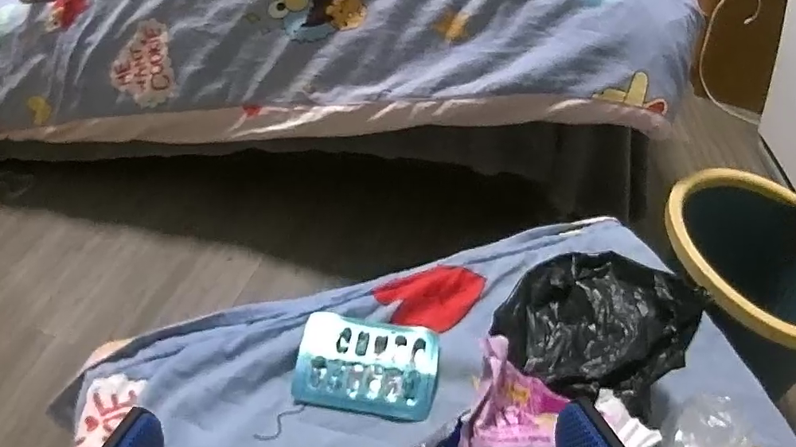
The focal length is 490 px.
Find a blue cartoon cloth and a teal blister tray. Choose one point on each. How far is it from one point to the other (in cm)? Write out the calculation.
Blue cartoon cloth: pixel (203, 368), depth ≈ 34.9 cm
Teal blister tray: pixel (368, 368), depth ≈ 33.7 cm
Offset in the image plane ≈ 12.3 cm
Depth offset = 34.9 − 33.7 = 1.2 cm
Straight-line distance = √(offset in the image plane² + depth offset²) = √(12.3² + 1.2²) = 12.4 cm
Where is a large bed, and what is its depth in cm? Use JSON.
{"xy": [298, 10], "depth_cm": 61.4}
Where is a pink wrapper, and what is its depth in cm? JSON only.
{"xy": [509, 412], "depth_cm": 22.4}
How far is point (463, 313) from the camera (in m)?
0.381
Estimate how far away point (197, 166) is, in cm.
103.4
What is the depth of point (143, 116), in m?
0.780
